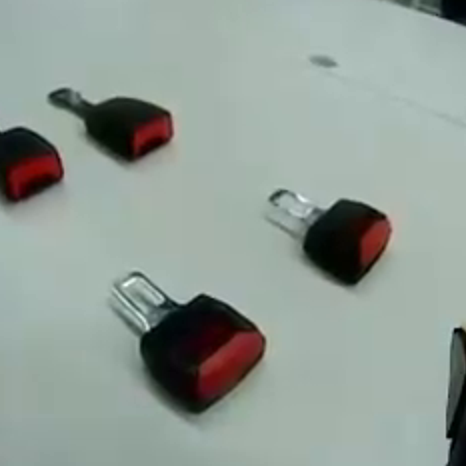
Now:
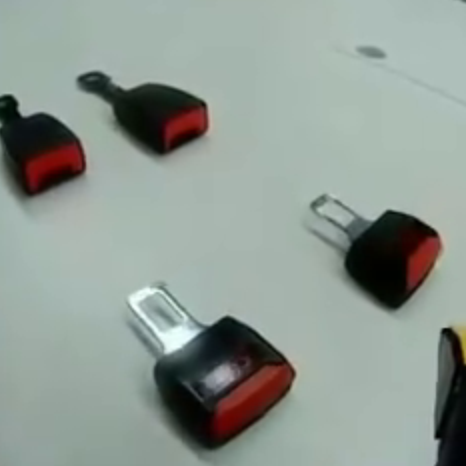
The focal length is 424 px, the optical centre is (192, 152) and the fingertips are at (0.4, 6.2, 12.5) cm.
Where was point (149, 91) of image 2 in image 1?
[117, 104]
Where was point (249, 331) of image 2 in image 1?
[222, 305]
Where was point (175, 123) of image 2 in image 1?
[142, 132]
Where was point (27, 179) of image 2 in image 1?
[10, 187]
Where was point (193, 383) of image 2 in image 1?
[175, 353]
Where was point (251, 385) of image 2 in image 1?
[228, 350]
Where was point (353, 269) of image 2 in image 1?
[310, 251]
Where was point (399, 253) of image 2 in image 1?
[352, 235]
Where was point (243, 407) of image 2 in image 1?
[223, 370]
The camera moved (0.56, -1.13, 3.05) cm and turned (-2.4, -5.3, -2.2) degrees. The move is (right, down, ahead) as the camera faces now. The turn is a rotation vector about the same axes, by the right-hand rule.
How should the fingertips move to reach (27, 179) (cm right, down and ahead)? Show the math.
Match in image 1: (10, 187)
Lens distortion: too large to triangulate
Estimated depth ≈ 28.5 cm
Right of the camera ≈ -11.8 cm
Down from the camera ≈ 1.9 cm
From the fingertips = (right, down, depth) - fingertips = (-11.8, 1.9, 28.5) - (0.4, 6.2, 12.5) = (-12.2, -4.3, 16.0) cm
If I closed now, would that point be between the fingertips? no
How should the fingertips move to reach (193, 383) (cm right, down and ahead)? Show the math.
Match in image 1: (175, 353)
Lens distortion: too large to triangulate
Estimated depth ≈ 16.0 cm
Right of the camera ≈ 0.0 cm
Down from the camera ≈ 9.8 cm
From the fingertips = (right, down, depth) - fingertips = (0.0, 9.8, 16.0) - (0.4, 6.2, 12.5) = (-0.4, 3.6, 3.5) cm
If I closed now, would that point be between the fingertips? no
